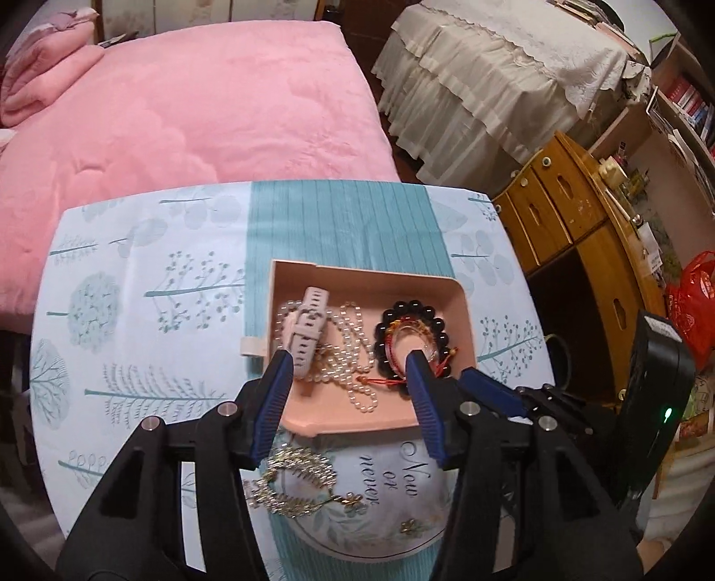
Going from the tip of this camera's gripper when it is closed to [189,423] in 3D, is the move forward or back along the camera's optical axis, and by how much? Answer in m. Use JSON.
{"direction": "back", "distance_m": 0.059}

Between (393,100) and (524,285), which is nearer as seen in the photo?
(524,285)

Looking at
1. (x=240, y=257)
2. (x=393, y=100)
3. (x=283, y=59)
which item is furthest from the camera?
(x=393, y=100)

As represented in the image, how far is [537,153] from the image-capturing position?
2.320 ft

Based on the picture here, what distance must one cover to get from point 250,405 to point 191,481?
0.592 feet

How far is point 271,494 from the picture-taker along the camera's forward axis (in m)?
0.17

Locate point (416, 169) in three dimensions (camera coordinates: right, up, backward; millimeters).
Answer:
(352, 597, -1356)

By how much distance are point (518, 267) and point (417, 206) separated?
0.18 meters

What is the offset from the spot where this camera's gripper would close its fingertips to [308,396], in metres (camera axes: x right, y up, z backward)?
(-0.036, -0.062, -0.086)

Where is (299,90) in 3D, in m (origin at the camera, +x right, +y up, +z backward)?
(-0.144, 0.533, -0.623)

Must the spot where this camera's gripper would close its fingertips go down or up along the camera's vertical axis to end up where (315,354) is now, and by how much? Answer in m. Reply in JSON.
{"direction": "down", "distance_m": 0.028}

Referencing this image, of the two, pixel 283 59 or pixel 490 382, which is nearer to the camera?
pixel 490 382

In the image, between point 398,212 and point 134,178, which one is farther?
point 134,178

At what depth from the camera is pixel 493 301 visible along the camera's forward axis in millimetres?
309

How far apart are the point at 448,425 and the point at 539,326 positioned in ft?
1.09

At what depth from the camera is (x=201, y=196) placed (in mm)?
274

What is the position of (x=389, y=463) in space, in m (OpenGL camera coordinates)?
(0.035, -0.163, -0.206)

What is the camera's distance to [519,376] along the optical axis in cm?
27.4

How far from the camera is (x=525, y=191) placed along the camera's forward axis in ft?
2.63

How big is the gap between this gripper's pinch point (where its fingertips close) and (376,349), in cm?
11.3

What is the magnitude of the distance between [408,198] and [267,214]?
0.590 feet

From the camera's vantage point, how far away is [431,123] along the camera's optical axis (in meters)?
1.14

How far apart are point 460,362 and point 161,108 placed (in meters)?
0.86

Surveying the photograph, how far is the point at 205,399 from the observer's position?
0.19 metres

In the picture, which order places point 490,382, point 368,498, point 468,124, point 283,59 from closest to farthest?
1. point 490,382
2. point 368,498
3. point 283,59
4. point 468,124

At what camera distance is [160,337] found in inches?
8.00

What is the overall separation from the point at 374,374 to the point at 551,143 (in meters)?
0.93
